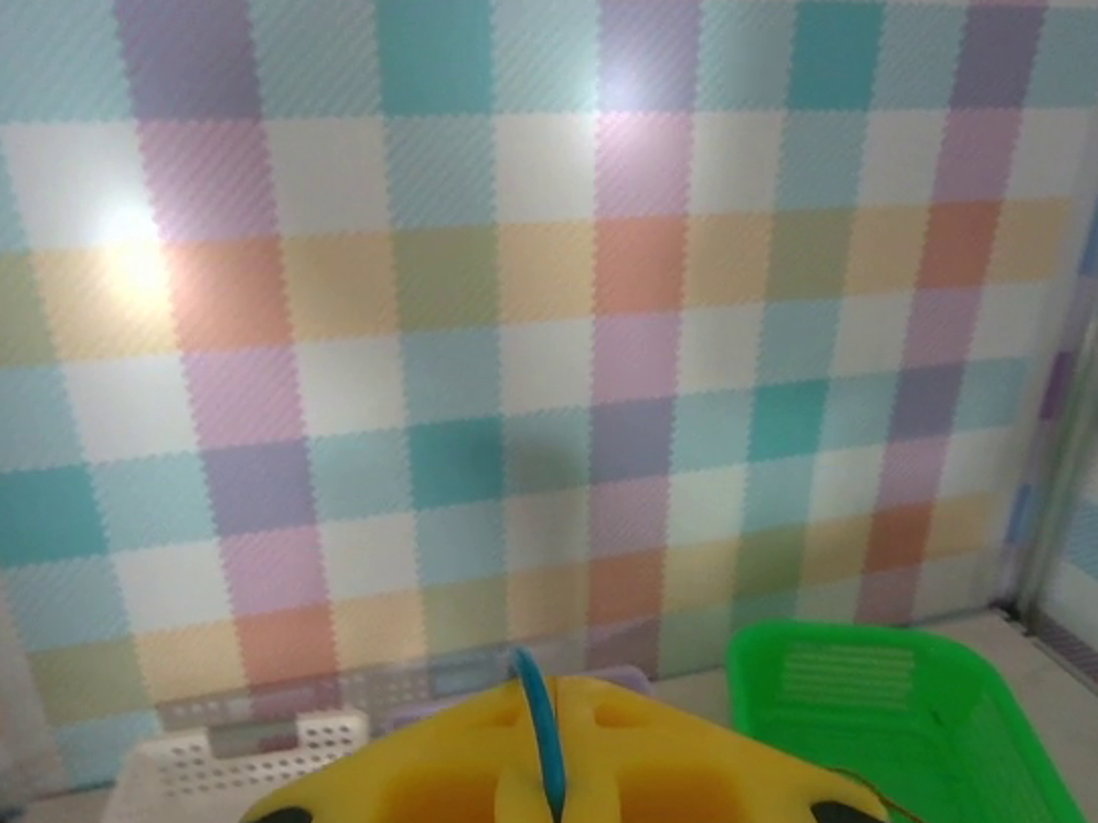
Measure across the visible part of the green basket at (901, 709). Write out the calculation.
Actual span ≈ 15.9 cm
Edges: (903, 807), (994, 669)
Span in the image = √((994 − 903)² + (807 − 669)²) = 165 px
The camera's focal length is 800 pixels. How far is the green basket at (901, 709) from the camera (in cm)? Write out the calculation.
Distance = focal length × actual span ÷ span in the image = 800 × 15.9 ÷ 165 = 77.1 cm
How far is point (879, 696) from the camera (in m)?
0.831
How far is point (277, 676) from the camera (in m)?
0.776
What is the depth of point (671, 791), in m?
0.072
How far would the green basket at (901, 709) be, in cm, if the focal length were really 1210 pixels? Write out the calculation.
Distance = focal length × actual span ÷ span in the image = 1210 × 15.9 ÷ 165 = 116.6 cm
